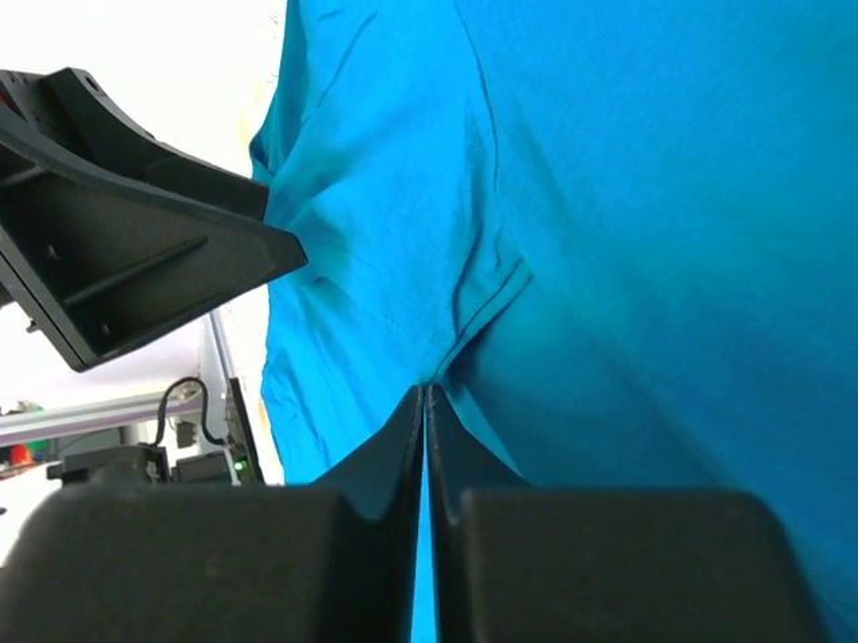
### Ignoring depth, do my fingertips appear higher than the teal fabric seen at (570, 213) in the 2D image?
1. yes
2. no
2. no

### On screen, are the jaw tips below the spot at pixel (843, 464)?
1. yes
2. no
2. no

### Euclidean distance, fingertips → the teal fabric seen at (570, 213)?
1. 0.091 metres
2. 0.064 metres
2. 0.064 metres

